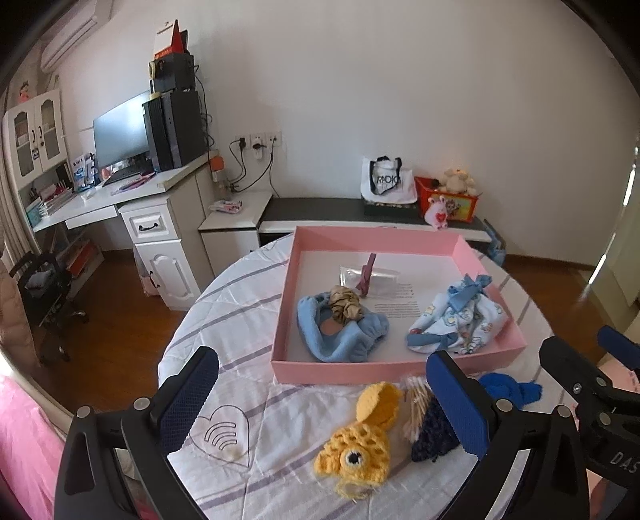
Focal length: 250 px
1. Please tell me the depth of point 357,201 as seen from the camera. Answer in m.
I'd say 1.37m.
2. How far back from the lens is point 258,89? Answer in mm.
Estimated at 993mm.
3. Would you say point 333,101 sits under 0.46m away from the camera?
nope
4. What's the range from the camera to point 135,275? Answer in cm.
Somewhere near 155cm.
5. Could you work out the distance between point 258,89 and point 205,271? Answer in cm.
They're about 102cm apart.
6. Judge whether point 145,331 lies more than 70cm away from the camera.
yep
